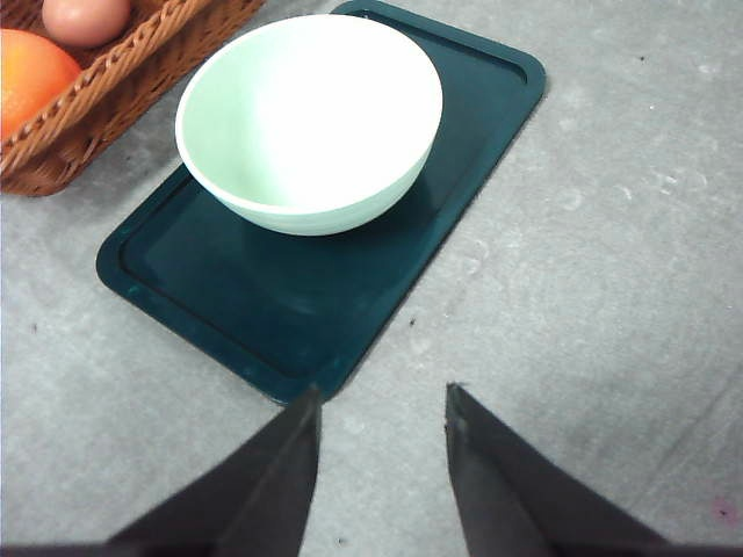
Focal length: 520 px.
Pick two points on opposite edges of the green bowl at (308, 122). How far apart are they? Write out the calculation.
True size: about 12.6 cm
Edges: (195, 74), (422, 165)
Apparent size = sqrt((422 - 195)^2 + (165 - 74)^2) = 245 px
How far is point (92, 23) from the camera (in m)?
0.363
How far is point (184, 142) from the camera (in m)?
0.251
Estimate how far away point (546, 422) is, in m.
0.245
